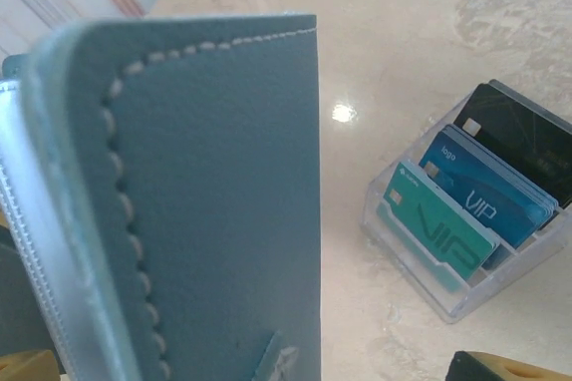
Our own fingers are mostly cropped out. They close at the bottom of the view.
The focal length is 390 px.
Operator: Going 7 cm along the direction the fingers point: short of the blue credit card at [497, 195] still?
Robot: yes
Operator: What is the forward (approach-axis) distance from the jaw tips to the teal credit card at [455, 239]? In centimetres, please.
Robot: Estimated 15.9 cm.
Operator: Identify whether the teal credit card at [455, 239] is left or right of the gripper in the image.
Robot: Pretty sure it's right.
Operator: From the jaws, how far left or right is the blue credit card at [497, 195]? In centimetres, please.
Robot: Close to 15.2 cm right.
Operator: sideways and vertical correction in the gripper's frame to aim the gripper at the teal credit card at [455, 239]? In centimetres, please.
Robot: Move 13.2 cm right and 5.0 cm down.
